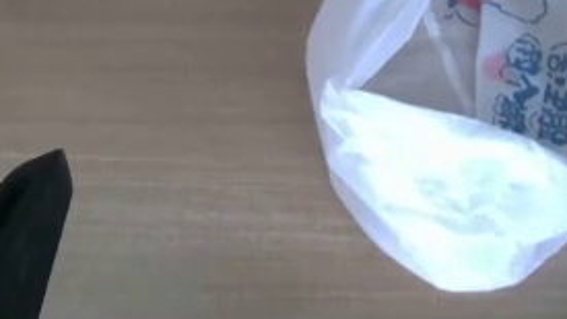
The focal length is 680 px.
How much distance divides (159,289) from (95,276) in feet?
0.136

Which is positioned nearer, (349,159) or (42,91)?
(349,159)

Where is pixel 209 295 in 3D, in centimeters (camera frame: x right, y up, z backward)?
(-4.6, -8.5, -41.2)

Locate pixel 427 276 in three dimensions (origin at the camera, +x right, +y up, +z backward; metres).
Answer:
(0.081, -0.068, -0.384)

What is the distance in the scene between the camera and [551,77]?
524 mm

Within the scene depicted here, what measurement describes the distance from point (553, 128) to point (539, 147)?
0.156m

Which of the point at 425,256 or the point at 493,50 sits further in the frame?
the point at 493,50

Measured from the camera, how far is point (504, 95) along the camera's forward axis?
1.676 feet

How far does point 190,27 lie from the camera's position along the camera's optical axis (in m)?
0.554

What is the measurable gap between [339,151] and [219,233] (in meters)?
0.121

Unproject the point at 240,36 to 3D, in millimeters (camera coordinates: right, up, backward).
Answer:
(-35, 97, -549)

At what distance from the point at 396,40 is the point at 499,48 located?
7.75 inches

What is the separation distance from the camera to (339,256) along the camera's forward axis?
0.432 meters

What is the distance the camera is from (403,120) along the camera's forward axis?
322 millimetres

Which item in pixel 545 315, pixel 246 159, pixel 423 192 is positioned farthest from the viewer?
pixel 246 159

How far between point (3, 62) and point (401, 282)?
344 mm

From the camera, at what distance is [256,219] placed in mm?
447

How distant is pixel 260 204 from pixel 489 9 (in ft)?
0.818

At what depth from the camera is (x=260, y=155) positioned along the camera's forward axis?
479mm

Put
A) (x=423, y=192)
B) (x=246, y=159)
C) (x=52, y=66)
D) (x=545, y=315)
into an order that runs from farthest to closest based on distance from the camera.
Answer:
1. (x=52, y=66)
2. (x=246, y=159)
3. (x=545, y=315)
4. (x=423, y=192)

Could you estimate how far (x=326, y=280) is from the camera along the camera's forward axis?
1.381 ft

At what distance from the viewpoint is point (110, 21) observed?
1.824 feet

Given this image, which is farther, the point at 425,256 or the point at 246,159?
the point at 246,159
